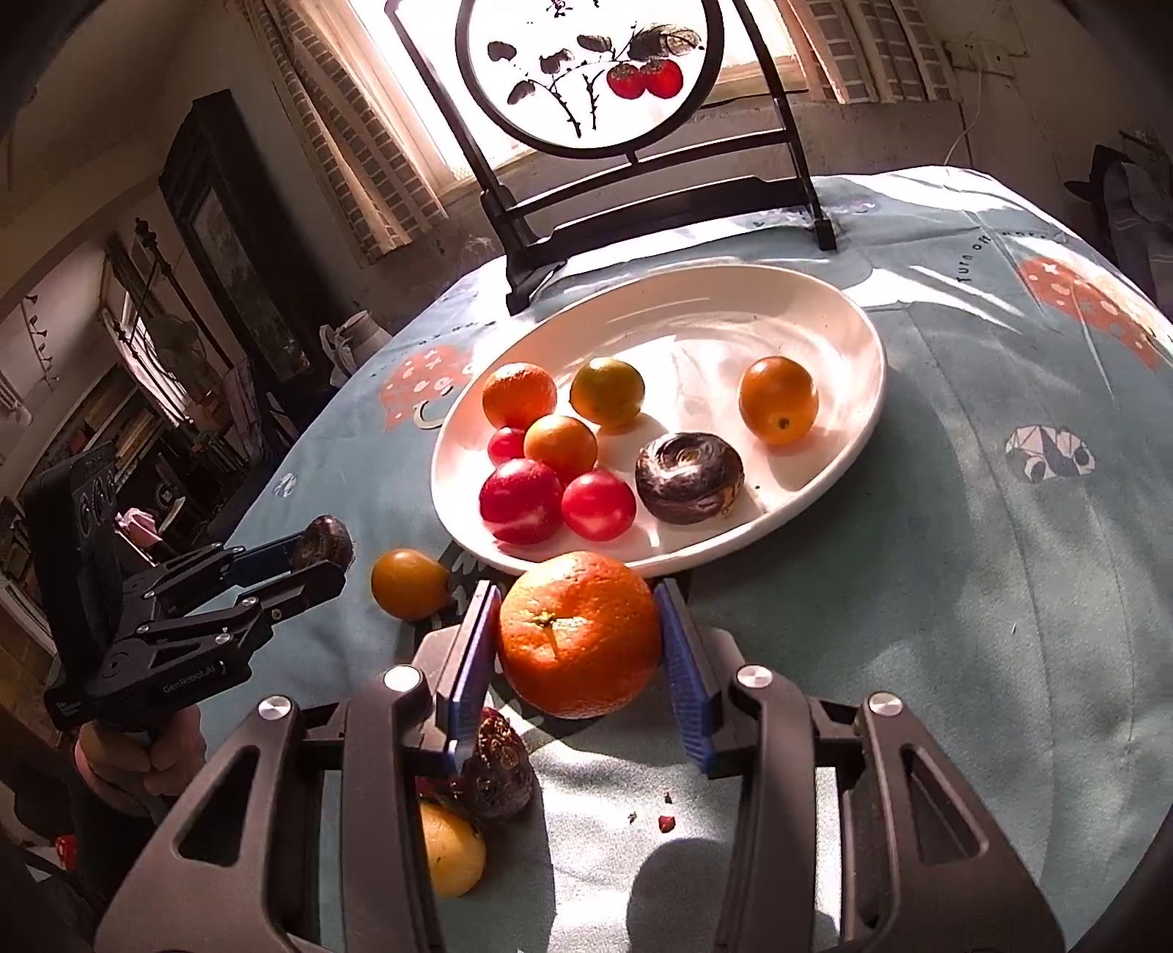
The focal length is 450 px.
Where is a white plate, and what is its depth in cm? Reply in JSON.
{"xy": [698, 325], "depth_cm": 29.3}
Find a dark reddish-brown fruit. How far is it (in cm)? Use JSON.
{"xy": [495, 786], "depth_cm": 11.9}
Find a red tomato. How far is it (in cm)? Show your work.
Location: (596, 501)
Edge pixels: (572, 480), (624, 532)
Size in the image = √((624 − 572)² + (532 − 480)²) = 74 px
Real size ≈ 3.0 cm
Distance from the camera = focal length × real size / size in the image = 450 × 3.0 / 74 = 18.2 cm
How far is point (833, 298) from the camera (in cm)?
21.4
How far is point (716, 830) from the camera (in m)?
0.104
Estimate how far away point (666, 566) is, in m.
0.144
